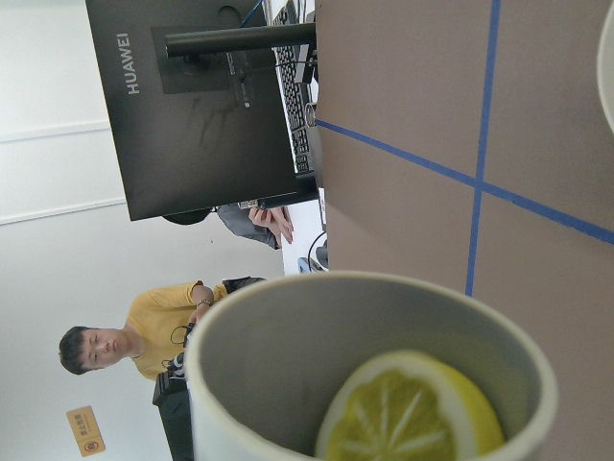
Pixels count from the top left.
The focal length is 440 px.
[request] Along the viewing direction, how far away is the point at 1,330?
[reply] 2543 mm.
[request] Along the viewing direction, how far away is the point at 381,44?
[reply] 552 mm.
[request] Along the viewing direction, how far away is the point at 57,178?
[reply] 2401 mm.
[request] Along the viewing direction, how far away is the point at 224,176?
[reply] 825 mm.
